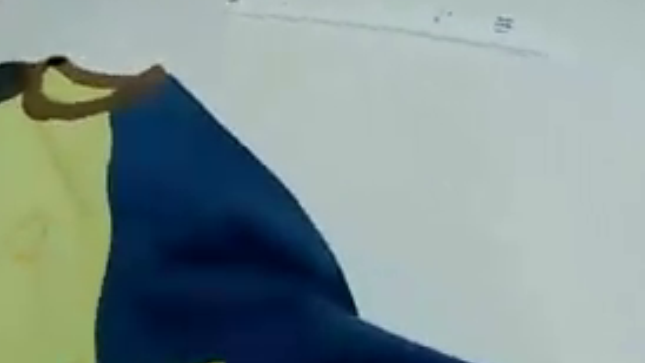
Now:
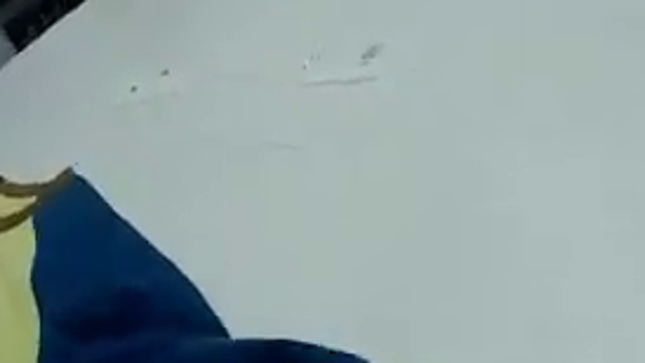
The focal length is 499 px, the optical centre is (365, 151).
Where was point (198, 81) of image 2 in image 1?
[310, 8]
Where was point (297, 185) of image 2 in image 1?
[432, 140]
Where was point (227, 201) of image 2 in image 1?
[350, 140]
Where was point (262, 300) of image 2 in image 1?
[394, 256]
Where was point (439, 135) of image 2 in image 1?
[576, 125]
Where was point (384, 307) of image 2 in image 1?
[527, 287]
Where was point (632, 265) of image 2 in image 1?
out of view
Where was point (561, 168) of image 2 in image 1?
out of view
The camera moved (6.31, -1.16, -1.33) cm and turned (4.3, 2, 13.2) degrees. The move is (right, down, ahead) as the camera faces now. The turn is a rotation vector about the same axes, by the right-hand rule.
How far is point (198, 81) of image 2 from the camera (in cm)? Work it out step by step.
In image 1: (310, 8)
Lens distortion: too large to triangulate
Depth ~ 41.2 cm
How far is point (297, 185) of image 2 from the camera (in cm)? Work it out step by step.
In image 1: (432, 140)
Lens distortion: small
Without the rotation = (432, 140) rotated by (-4.3, -2, -13.2) degrees = (415, 164)
Shift in x = 415 - 297 = 118 px
Pixels from centre = 415 - 365 = 50 px
Depth = (focal length * move right - pixels from centre * move ahead) / shift = (499 * 6.31 - 50 * (-1.33)) / 118 = (3148.69 - (-66.5)) / 118 = 3215.19 / 118 = 27.2 cm
